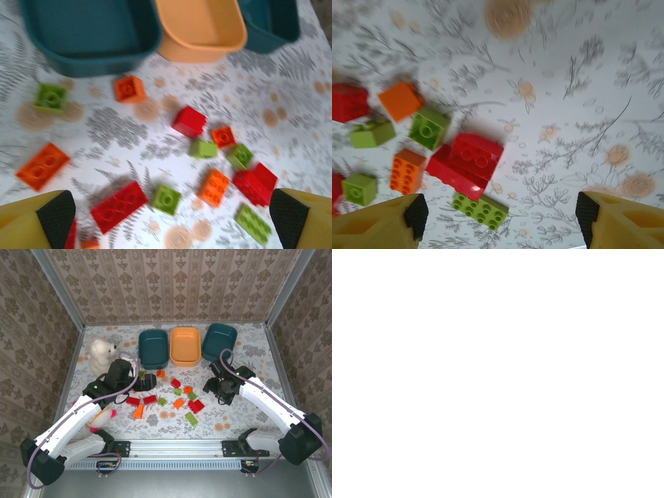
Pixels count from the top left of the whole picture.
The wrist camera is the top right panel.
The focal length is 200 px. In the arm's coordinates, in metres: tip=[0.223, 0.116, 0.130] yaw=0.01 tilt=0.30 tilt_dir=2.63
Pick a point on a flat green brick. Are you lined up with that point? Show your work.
Flat green brick: at (481, 210)
Going straight down, the gripper lands at: (530, 127)
Error right in the image ≈ -0.054 m
Error up in the image ≈ -0.102 m
Image right, in the arm's axes = (cos(yaw), sin(yaw)) = (cos(0.01), sin(0.01)) = (1.000, 0.010)
Image up, in the arm's axes = (-sin(yaw), cos(yaw)) = (-0.010, 1.000)
Move = error right × image right + error up × image up = -0.054 × (1.000, 0.010) + (-0.102) × (-0.010, 1.000) = (-0.053, -0.103) m
Target = tip + move = (0.223, 0.116) + (-0.053, -0.103) = (0.170, 0.013) m
Distance to move = √((-0.053)² + (-0.103)²) = 0.116 m
Lined up (within 0.02 m)? 0.116 ≥ 0.02, so no
